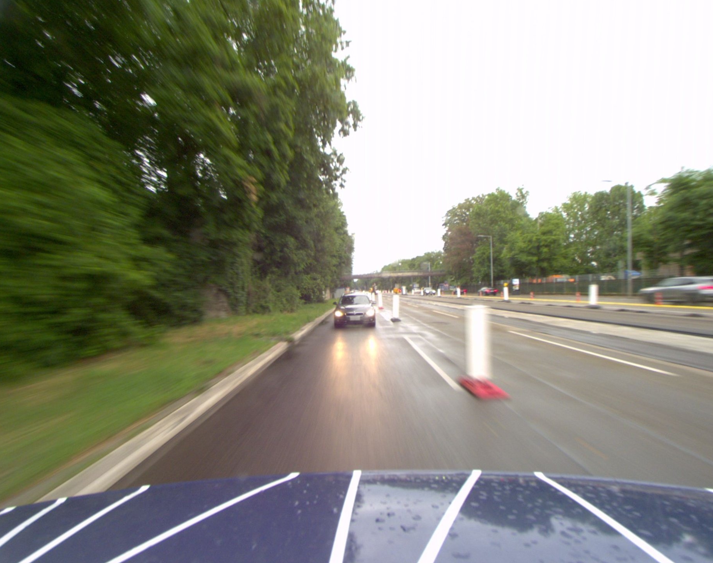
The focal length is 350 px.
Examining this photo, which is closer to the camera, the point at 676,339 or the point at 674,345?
the point at 674,345

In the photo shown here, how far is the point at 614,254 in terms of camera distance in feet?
254

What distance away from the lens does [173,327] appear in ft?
37.0

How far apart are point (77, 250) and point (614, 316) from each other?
1625cm

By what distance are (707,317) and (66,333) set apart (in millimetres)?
17415

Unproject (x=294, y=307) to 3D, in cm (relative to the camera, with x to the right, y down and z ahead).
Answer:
(-384, 164, 2168)

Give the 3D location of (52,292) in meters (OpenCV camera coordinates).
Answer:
(-4.80, 0.18, 5.59)

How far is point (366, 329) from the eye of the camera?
13303mm

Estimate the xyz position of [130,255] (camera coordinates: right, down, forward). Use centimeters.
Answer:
(-539, -61, 847)

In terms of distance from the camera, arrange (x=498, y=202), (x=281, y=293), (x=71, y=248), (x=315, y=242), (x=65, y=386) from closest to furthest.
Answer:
(x=65, y=386) → (x=71, y=248) → (x=281, y=293) → (x=315, y=242) → (x=498, y=202)

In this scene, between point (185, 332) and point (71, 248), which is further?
point (185, 332)

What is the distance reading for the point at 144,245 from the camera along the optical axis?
429 inches

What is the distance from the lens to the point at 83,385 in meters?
5.57

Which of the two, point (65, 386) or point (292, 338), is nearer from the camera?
point (65, 386)

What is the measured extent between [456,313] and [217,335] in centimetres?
1240

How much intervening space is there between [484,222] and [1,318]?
69.7m

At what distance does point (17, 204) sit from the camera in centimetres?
548

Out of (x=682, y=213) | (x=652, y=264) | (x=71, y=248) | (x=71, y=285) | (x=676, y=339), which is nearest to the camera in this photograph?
(x=71, y=248)

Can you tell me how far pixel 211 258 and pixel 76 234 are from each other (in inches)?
273

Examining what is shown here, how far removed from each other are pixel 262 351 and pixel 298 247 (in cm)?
1503

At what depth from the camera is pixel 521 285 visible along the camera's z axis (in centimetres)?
5789

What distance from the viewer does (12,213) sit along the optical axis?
5.12 meters

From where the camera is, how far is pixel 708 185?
2567cm
